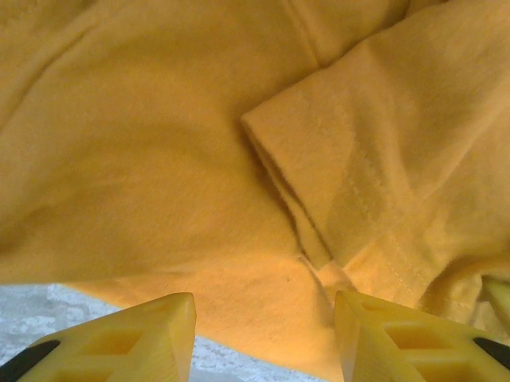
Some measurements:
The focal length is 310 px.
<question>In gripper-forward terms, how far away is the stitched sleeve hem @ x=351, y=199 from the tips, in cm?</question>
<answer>About 1.1cm, forward only.</answer>
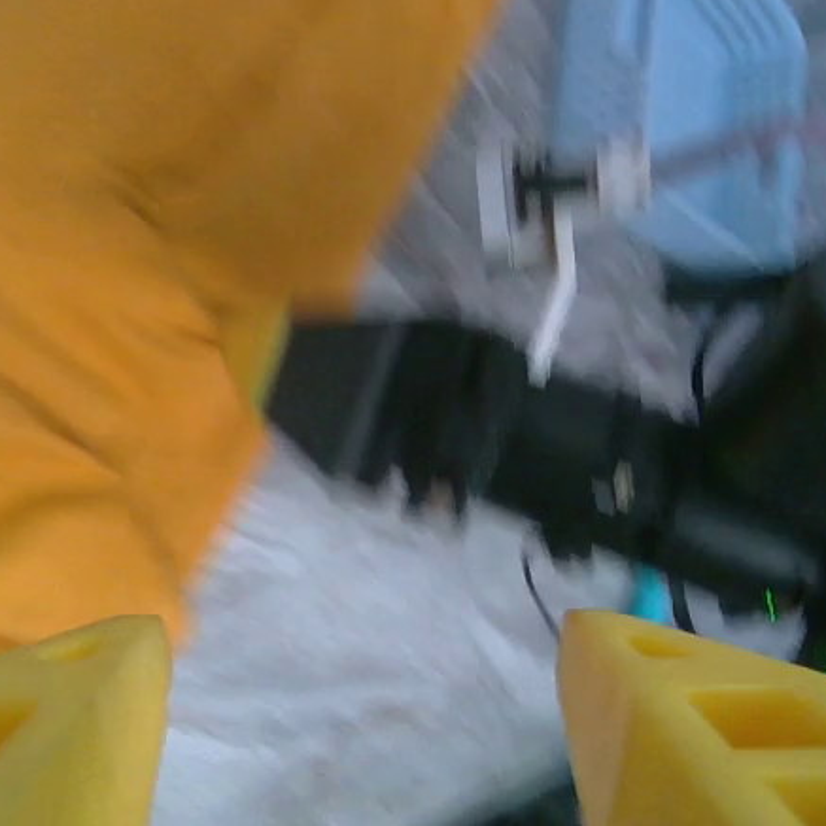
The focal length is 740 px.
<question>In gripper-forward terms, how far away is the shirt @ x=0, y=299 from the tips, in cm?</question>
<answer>About 19.0cm, forward only.</answer>
